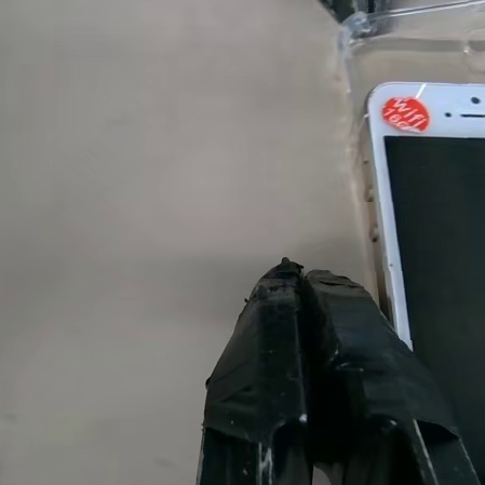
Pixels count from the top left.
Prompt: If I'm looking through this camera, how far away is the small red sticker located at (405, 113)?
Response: The small red sticker located at (405, 113) sits about 0.103 m away.

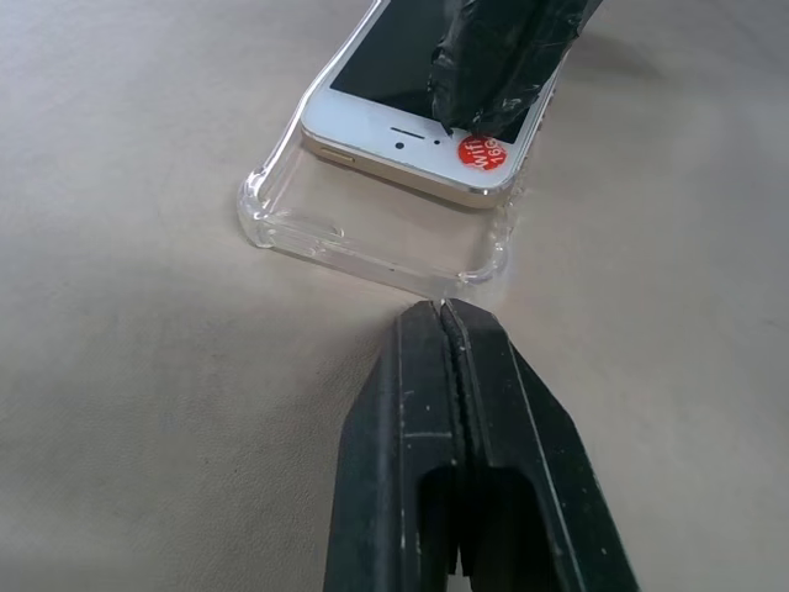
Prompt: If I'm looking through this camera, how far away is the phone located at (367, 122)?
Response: The phone located at (367, 122) sits about 0.114 m away.

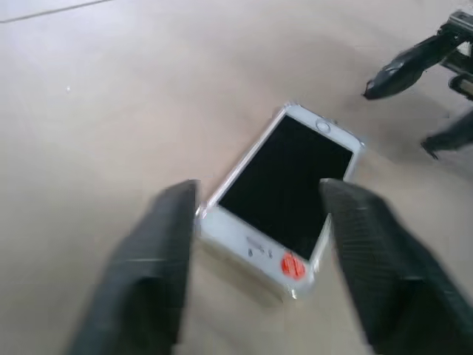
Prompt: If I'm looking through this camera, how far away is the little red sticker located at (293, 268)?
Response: The little red sticker located at (293, 268) sits about 0.123 m away.

